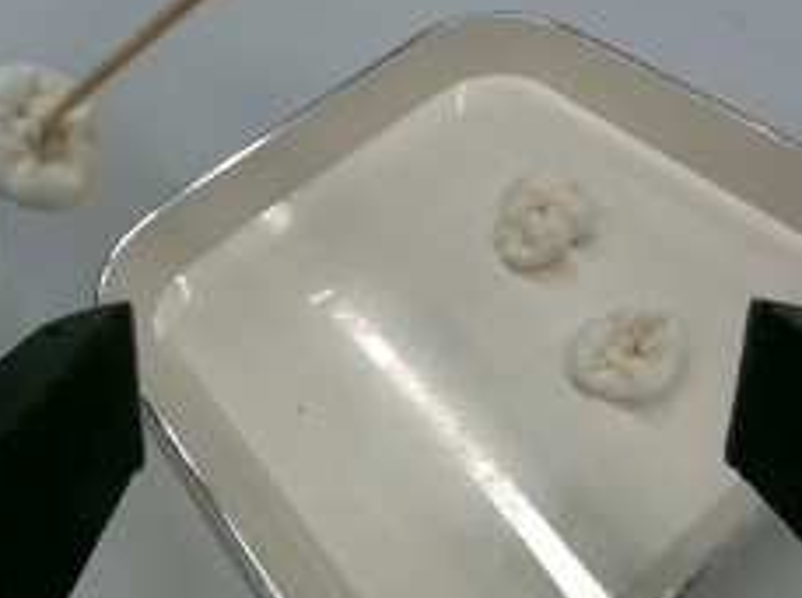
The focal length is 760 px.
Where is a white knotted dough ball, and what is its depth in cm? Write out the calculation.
Pixel: (36, 176)
Edge pixels: (33, 64), (33, 208)
Apparent size = 208 - 64 = 144 px
True size ≈ 2.4 cm
Distance = focal length × true size / apparent size = 760 × 2.4 / 144 = 12.7 cm
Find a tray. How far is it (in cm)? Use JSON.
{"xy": [478, 519], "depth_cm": 15.3}
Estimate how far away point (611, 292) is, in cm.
17.8
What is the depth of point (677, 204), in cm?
18.9
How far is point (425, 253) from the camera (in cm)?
19.7
